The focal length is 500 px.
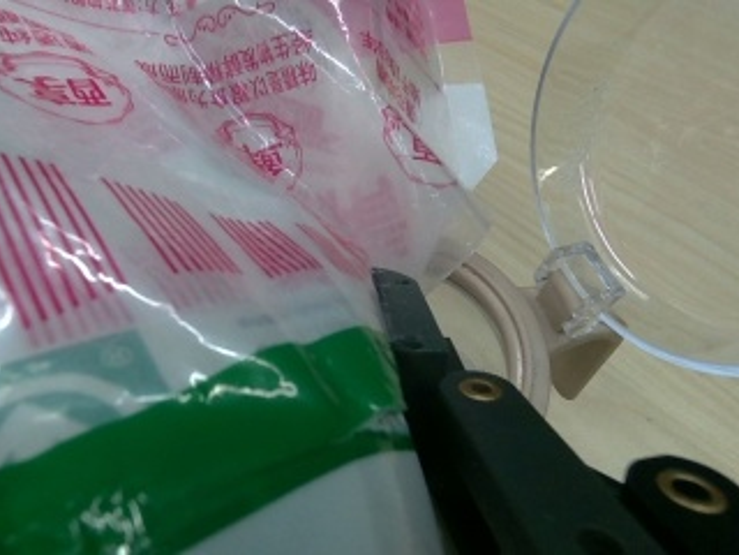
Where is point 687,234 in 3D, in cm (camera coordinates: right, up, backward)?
(15.7, 2.1, -26.5)

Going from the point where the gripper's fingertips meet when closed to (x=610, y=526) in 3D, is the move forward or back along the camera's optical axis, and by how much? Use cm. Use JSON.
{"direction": "back", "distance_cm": 5.9}

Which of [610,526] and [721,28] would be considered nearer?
[610,526]

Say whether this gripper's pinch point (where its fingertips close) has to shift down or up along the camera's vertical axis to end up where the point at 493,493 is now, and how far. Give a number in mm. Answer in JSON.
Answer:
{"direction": "down", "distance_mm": 18}

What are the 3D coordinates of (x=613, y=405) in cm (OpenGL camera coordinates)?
(10.0, -5.3, -21.7)

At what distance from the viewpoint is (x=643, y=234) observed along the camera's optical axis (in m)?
0.265

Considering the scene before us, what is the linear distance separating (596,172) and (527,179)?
0.038 m

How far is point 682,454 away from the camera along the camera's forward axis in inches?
8.14

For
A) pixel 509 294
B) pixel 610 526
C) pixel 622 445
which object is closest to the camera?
pixel 610 526

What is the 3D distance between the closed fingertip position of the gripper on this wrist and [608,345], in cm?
8.2

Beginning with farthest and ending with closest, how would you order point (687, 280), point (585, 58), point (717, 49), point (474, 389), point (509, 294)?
point (717, 49)
point (687, 280)
point (509, 294)
point (585, 58)
point (474, 389)

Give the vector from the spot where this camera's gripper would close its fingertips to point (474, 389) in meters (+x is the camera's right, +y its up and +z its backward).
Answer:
(0.017, -0.010, 0.036)

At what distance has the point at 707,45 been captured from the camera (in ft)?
1.142

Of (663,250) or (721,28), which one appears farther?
(721,28)

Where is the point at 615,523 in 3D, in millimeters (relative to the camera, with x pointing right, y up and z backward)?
(25, -25, -54)

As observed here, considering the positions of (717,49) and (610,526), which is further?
(717,49)

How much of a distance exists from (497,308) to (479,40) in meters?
0.286

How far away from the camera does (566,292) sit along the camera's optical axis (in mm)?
128

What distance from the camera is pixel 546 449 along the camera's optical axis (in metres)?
0.064

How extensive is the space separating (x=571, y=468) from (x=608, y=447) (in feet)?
0.554

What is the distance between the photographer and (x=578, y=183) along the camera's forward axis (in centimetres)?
12.8

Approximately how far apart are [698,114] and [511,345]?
264mm

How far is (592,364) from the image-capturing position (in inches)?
6.45

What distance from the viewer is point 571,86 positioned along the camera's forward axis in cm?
11.9

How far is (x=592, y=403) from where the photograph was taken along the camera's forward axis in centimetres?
21.7

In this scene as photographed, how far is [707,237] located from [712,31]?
183 millimetres
